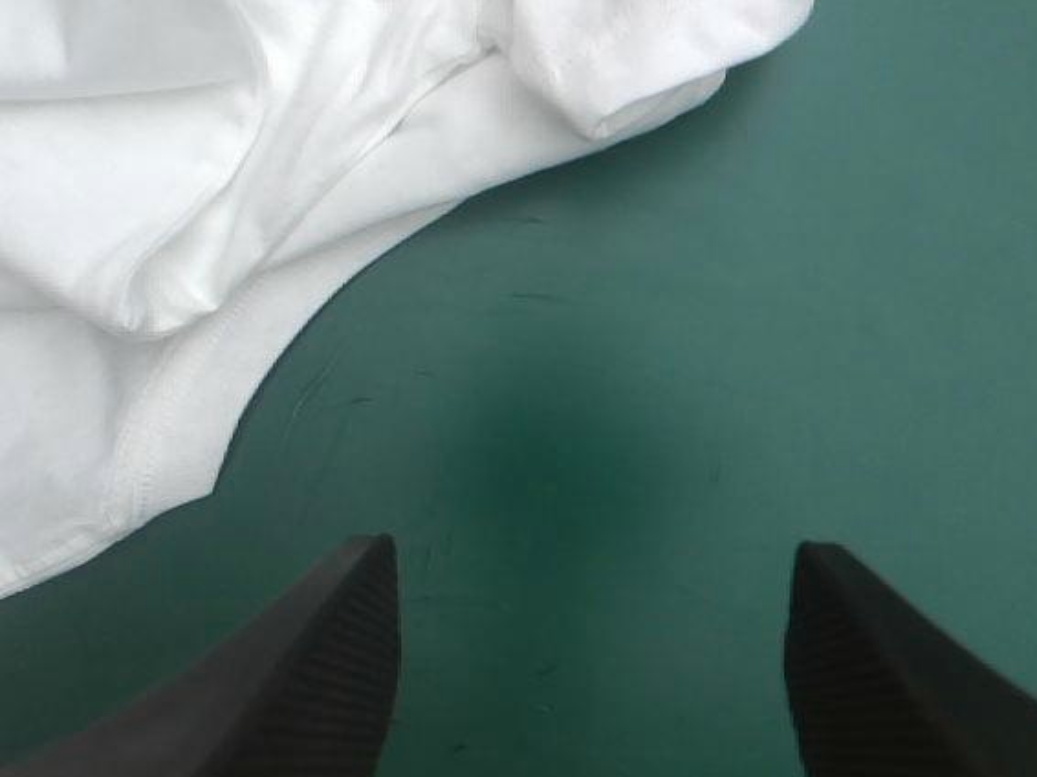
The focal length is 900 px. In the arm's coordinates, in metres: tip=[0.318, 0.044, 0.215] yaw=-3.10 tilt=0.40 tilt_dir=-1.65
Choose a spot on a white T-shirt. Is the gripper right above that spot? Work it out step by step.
White T-shirt: pixel (226, 134)
Spot straight below the gripper: (563, 494)
Gap right in the image ≈ -0.092 m
Gap up in the image ≈ 0.097 m
Image right, in the arm's axes = (cos(yaw), sin(yaw)) = (cos(-3.10), sin(-3.10)) = (-0.999, -0.042)
Image up, in the arm's axes = (-sin(yaw), cos(yaw)) = (0.042, -0.999)
Move = gap right · image right + gap up · image up = -0.092 · (-0.999, -0.042) + 0.097 · (0.042, -0.999) = (0.096, -0.093) m
Goal = tip + move = (0.318, 0.044) + (0.096, -0.093) = (0.414, -0.049) m
Distance to move = √(0.096² + (-0.093)²) = 0.134 m
Lined up (within 0.02 m)? 0.134 ≥ 0.02, so no
